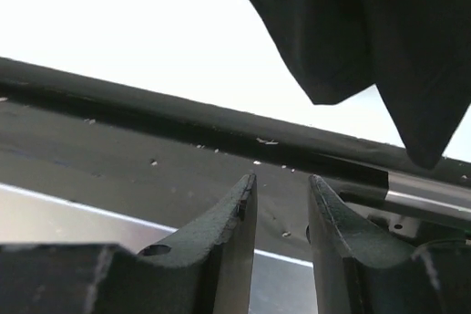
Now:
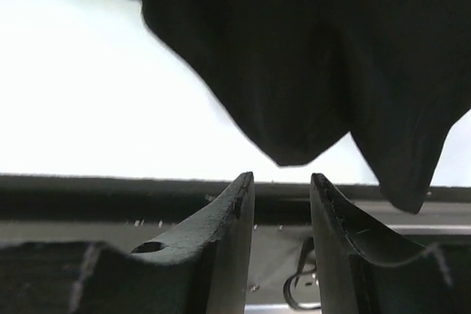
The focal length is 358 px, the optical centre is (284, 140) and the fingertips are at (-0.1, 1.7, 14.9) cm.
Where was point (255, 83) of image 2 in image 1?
[300, 22]
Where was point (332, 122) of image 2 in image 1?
[362, 69]
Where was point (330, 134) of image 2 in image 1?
[359, 80]
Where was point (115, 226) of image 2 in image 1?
[182, 145]
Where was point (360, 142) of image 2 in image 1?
[384, 97]
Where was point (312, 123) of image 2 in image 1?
[344, 63]
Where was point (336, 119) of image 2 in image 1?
[365, 66]
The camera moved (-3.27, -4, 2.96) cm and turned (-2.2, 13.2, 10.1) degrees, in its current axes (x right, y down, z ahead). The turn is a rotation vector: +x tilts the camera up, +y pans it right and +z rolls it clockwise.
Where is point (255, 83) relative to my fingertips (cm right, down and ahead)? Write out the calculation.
Same point in image 1: (300, 22)
Lens distortion: small
With the camera's turn undone = (300, 22) rotated by (2.2, -13.2, -10.1) degrees = (194, 10)
Shift in y = 10 - 83 = -73 px
Pixels from centre = 10 - 140 = -130 px
Depth = (focal length * move down - pixels from centre * move ahead) / shift = (358 * (-4) - (-130) * 2.96) / (-73) = (-1432 - (-384.8)) / (-73) = -1047.2 / (-73) = 14.3 cm
Right of the camera = (x - centre x) * depth / focal length = (255 - 284) * 14.3 / 358 = -1.2 cm
Down from the camera = (y - centre y) * depth / focal length = (83 - 140) * 14.3 / 358 = -2.3 cm
Offset = (right, down, depth) - fingertips = (-1.2, -2.3, 14.3) - (-0.1, 1.7, 14.9) = (-1.1, -4.0, -0.6) cm
Would closing now pinch that exact spot? no
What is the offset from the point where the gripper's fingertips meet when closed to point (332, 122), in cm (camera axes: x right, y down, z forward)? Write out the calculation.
Same point in image 1: (362, 69)
Lens distortion: small
With the camera's turn undone = (362, 69) rotated by (2.2, -13.2, -10.1) degrees = (264, 51)
Shift in y = 51 - 122 = -71 px
Pixels from centre = 51 - 140 = -89 px
Depth = (focal length * move down - pixels from centre * move ahead) / shift = (358 * (-4) - (-89) * 2.96) / (-71) = (-1432 - (-263.44)) / (-71) = -1168.56 / (-71) = 16.5 cm
Right of the camera = (x - centre x) * depth / focal length = (332 - 284) * 16.5 / 358 = 2.2 cm
Down from the camera = (y - centre y) * depth / focal length = (122 - 140) * 16.5 / 358 = -0.8 cm
Offset = (right, down, depth) - fingertips = (2.2, -0.8, 16.5) - (-0.1, 1.7, 14.9) = (2.3, -2.5, 1.6) cm
Would closing now pinch that exact spot? no
